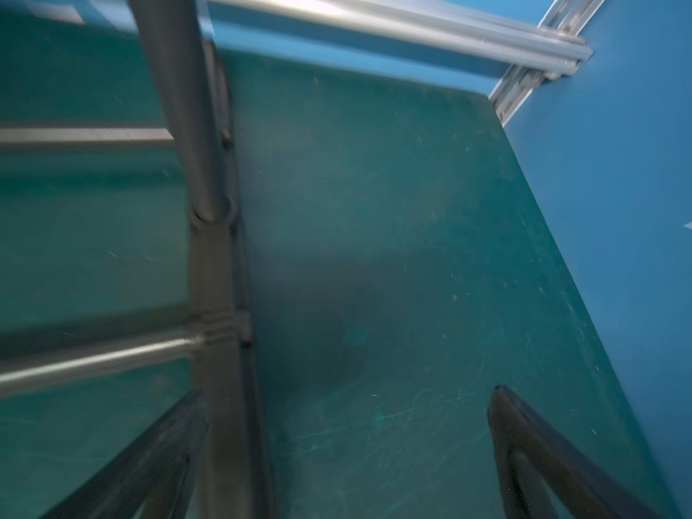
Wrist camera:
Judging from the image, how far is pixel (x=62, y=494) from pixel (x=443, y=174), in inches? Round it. 15 in.
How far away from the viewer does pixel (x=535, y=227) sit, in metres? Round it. 0.34 m.
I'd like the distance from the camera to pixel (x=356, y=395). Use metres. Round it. 0.21 m.
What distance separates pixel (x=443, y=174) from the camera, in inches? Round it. 13 in.
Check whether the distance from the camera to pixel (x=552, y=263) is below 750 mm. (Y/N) Y.
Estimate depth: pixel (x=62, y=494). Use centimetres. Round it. 16 cm.
